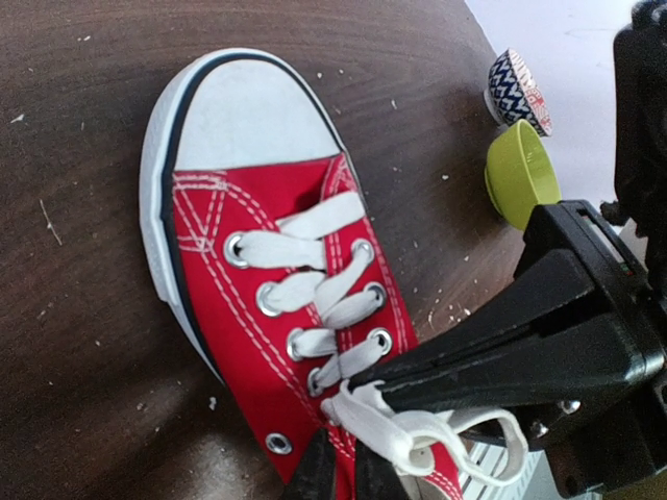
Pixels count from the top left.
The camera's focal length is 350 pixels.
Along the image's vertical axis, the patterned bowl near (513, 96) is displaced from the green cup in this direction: up.
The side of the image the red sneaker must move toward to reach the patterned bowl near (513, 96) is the right.
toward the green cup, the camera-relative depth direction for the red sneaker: farther
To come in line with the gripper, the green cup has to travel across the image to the left.
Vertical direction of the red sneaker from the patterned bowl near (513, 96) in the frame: down
